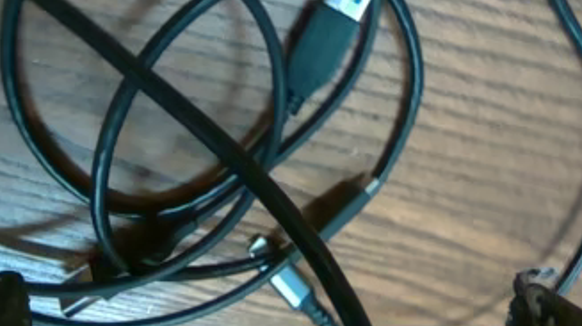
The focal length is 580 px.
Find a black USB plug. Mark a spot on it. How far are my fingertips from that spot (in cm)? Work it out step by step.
Where the fingertips would meet: at (270, 309), depth ≈ 9.5 cm
Black USB plug: at (328, 34), depth ≈ 18.1 cm
Forward = object depth - fingertip depth = 18.1 - 9.5 = 8.6 cm
Right of the fingertips ≈ 1.7 cm
Down from the fingertips ≈ -5.5 cm
Total distance = √(forward² + right² + down²) = √(8.6² + 1.7² + (-5.5)²) = 10.3 cm
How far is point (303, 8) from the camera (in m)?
0.185
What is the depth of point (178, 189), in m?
0.194
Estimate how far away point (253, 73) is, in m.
0.188
